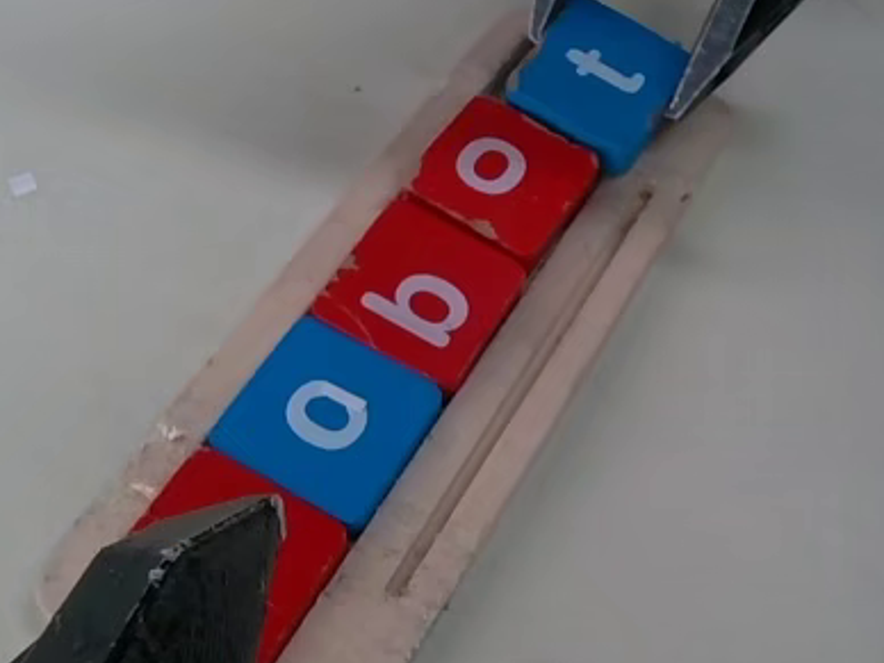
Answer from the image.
Quick check: the red block at (506, 176) wider than 2 cm? Answer yes or no.
yes
